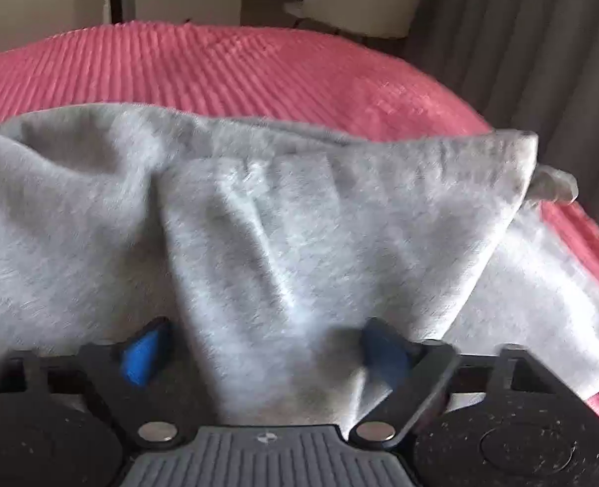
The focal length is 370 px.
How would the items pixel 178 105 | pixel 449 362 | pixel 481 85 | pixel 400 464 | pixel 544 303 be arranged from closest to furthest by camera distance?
pixel 400 464, pixel 449 362, pixel 544 303, pixel 178 105, pixel 481 85

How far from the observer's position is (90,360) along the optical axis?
7.7 centimetres

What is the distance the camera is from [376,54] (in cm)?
49.7

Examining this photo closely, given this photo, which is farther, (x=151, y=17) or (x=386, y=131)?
(x=151, y=17)

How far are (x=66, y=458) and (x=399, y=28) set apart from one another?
4.657ft

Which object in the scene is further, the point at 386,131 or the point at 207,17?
the point at 207,17

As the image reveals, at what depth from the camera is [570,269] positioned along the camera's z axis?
0.690 feet

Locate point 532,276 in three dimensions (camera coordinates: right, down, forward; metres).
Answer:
(0.138, 0.020, 0.187)

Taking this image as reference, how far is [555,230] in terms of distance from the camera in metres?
0.275

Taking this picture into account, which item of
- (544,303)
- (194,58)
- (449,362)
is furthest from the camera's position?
(194,58)

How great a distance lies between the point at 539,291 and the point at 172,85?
351 millimetres

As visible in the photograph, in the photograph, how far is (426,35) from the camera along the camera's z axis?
4.028 ft

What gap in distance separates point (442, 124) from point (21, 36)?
6.206 feet

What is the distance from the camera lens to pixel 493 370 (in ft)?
0.259

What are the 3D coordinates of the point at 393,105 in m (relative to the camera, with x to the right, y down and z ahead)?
(0.098, -0.140, 0.353)

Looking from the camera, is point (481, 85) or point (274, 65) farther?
point (481, 85)

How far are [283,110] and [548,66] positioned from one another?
900 mm

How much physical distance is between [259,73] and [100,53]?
209mm

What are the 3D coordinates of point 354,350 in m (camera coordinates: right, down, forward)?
(0.019, 0.036, 0.121)

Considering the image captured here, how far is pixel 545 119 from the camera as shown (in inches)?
32.00

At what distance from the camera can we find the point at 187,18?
1103 mm

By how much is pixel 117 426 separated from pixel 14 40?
78.88 inches

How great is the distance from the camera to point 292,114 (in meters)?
0.306
